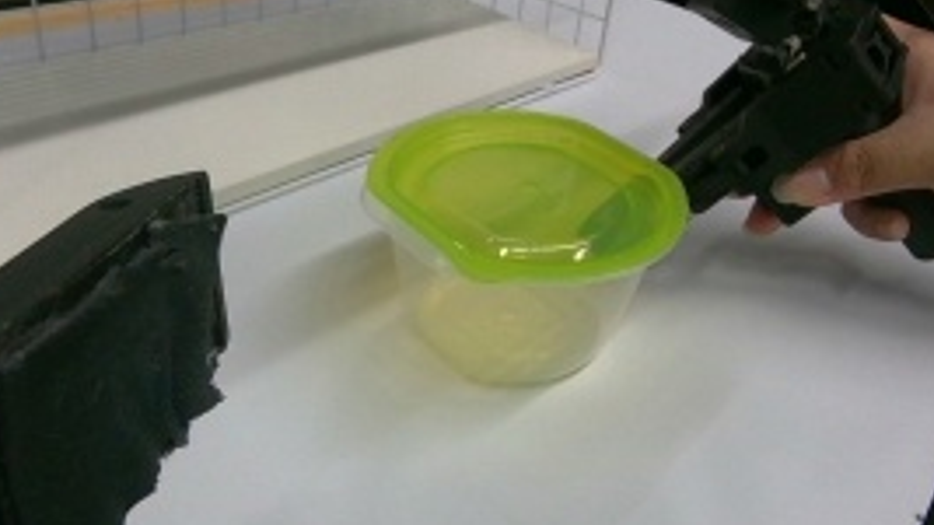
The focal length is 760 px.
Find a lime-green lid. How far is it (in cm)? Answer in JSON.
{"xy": [540, 204], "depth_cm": 28.9}
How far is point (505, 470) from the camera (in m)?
0.231
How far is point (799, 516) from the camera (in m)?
0.231
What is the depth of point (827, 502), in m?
0.237
